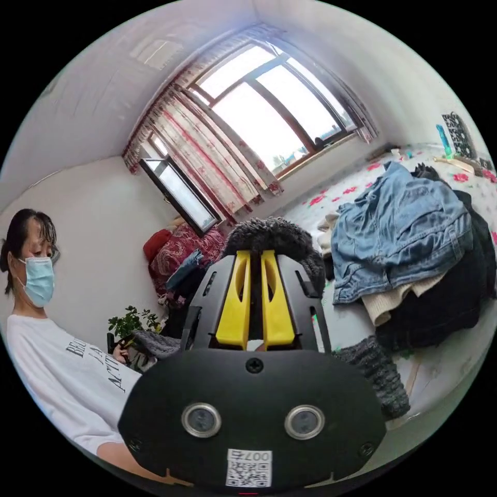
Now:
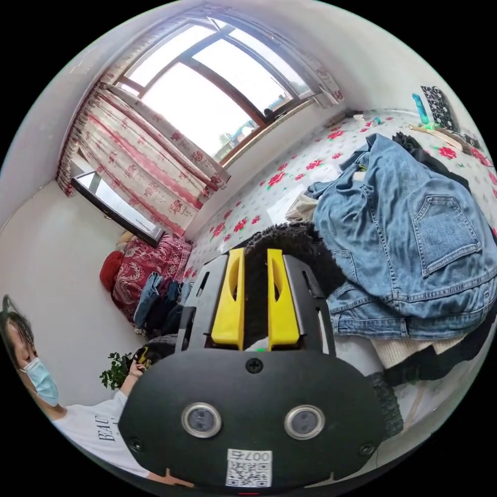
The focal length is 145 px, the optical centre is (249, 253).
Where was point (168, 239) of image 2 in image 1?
[213, 234]
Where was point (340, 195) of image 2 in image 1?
[357, 206]
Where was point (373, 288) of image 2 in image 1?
[364, 255]
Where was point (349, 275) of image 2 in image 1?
[350, 253]
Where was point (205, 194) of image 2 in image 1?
[257, 201]
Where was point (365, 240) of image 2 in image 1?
[366, 231]
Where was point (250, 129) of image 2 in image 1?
[302, 154]
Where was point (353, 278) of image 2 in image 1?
[352, 254]
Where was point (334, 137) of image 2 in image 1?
[372, 169]
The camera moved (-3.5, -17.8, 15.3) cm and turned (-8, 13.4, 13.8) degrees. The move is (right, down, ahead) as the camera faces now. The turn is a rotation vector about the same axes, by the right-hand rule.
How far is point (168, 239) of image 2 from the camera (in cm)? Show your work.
Match in image 1: (213, 234)
Lens distortion: too large to triangulate
Estimated depth ≈ 160.7 cm
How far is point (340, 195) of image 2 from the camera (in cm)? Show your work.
Match in image 1: (357, 206)
Lens distortion: too large to triangulate
Estimated depth ≈ 42.4 cm
